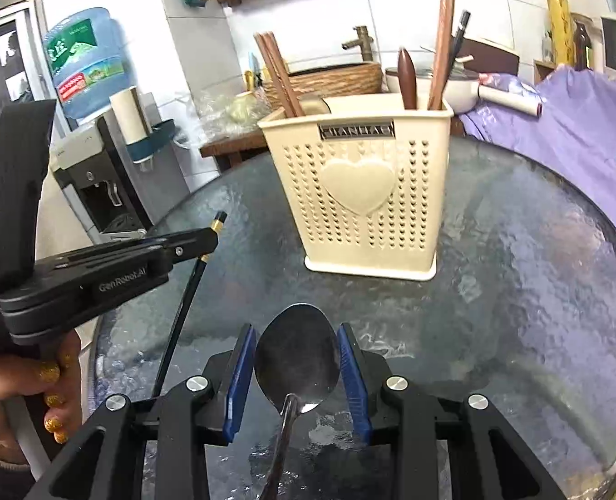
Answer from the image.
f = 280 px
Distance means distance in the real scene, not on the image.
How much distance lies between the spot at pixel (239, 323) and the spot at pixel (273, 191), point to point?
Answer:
Looks like 26.0 cm.
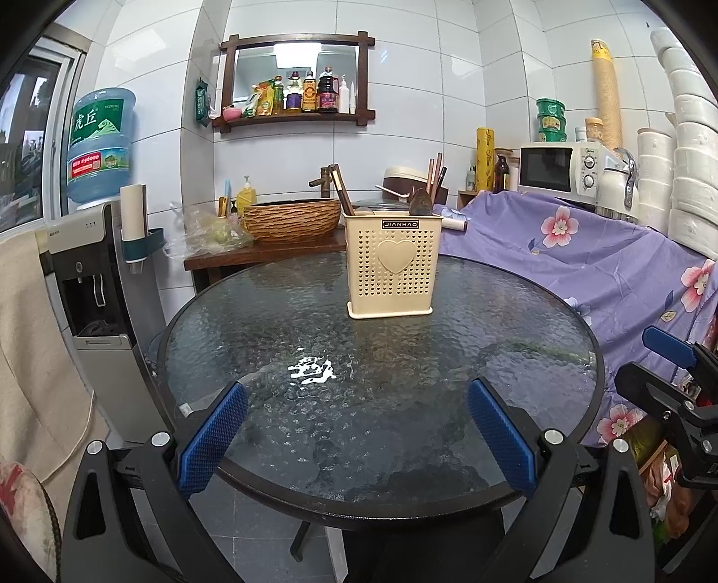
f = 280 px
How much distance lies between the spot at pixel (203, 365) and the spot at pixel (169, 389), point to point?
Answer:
Looks like 6.0 cm.
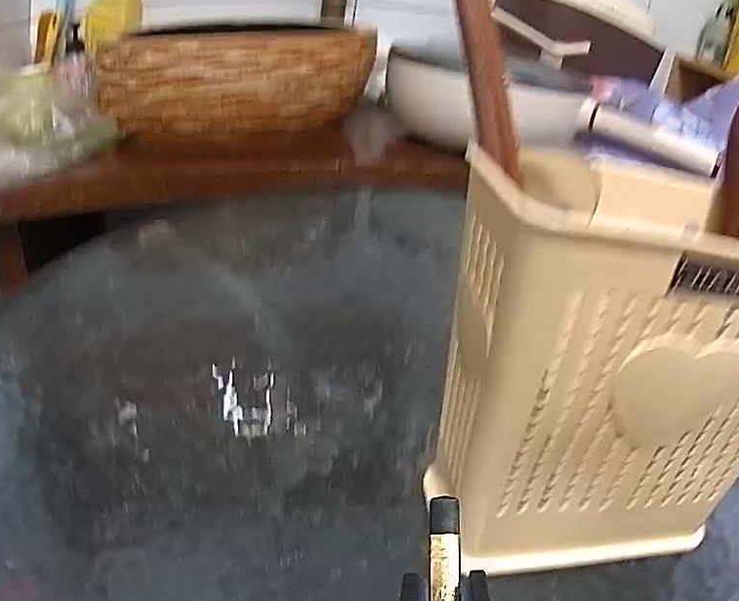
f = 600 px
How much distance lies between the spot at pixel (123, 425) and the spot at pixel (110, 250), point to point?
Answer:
Looks like 22.8 cm.
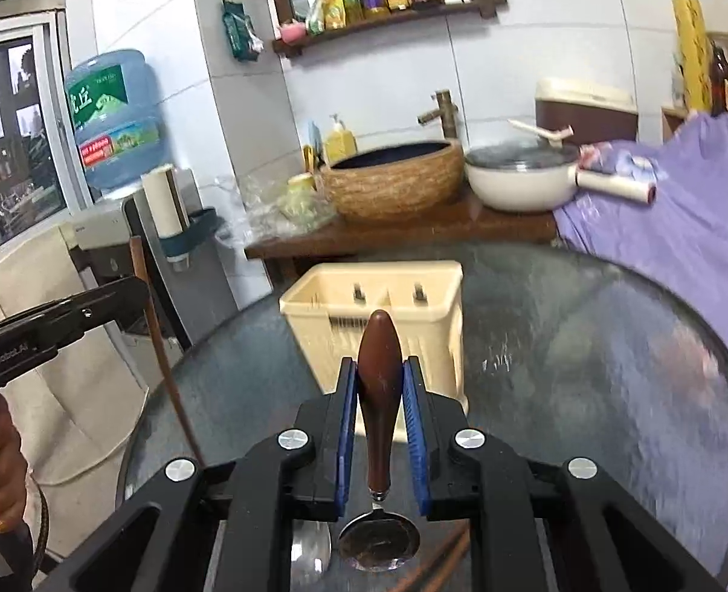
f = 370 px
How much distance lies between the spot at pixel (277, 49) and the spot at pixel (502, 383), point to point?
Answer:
Looks like 123.5 cm.
